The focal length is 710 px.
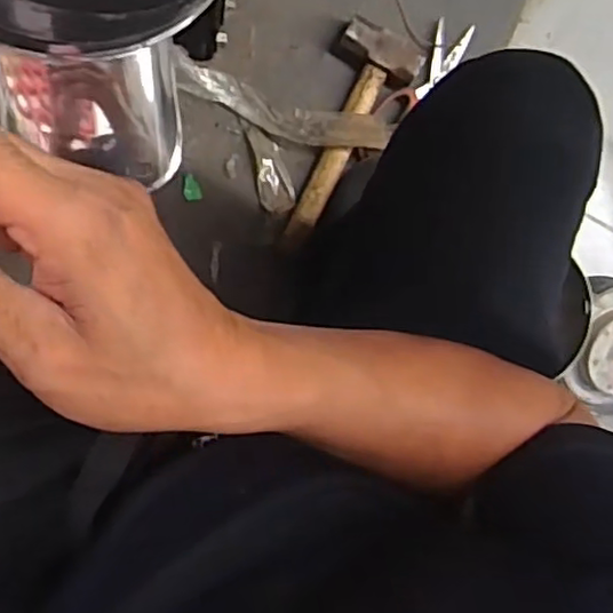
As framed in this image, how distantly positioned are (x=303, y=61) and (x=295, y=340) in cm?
67.8

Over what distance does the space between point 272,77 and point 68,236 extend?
0.729 meters

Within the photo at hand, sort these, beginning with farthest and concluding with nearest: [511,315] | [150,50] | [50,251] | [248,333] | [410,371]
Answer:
[511,315] → [150,50] → [410,371] → [248,333] → [50,251]

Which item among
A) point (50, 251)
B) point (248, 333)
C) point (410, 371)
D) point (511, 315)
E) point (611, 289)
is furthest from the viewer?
point (611, 289)

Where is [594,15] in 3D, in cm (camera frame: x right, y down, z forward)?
(39.7, -40.1, 98.6)

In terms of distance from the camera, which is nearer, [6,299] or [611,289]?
[6,299]

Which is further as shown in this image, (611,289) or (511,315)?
(611,289)

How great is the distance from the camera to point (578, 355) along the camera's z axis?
0.944m

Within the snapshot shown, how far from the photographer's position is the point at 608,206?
106.9cm

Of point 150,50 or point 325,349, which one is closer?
point 325,349

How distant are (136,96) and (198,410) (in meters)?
0.235

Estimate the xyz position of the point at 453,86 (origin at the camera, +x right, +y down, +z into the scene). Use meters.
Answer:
(0.107, -0.160, 0.520)

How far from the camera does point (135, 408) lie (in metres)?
0.248

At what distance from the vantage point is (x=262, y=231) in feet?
2.898

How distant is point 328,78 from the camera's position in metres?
0.900

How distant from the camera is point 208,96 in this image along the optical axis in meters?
0.862

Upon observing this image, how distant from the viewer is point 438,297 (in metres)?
0.557

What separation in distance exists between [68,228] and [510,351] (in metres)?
0.364

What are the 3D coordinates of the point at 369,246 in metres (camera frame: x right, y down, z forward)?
(0.054, -0.051, 0.605)

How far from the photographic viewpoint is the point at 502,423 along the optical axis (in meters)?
0.368

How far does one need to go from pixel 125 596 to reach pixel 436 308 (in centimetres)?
32.3

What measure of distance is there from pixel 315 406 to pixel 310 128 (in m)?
0.629

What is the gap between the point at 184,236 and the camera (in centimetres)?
90.2
